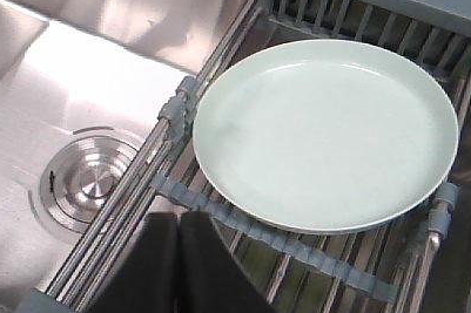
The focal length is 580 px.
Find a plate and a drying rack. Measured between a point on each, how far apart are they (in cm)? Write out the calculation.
Plate: at (325, 136), depth ≈ 43.5 cm
Drying rack: at (349, 291), depth ≈ 39.7 cm
Difference across the image ≈ 10.3 cm
Depth difference = 43.5 - 39.7 = 3.8 cm
Distance = sqrt(difference across the image^2 + depth difference^2) = sqrt(10.3^2 + 3.8^2) = 11.0 cm
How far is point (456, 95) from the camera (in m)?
0.438
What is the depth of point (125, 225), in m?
0.390
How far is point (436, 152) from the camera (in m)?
0.393
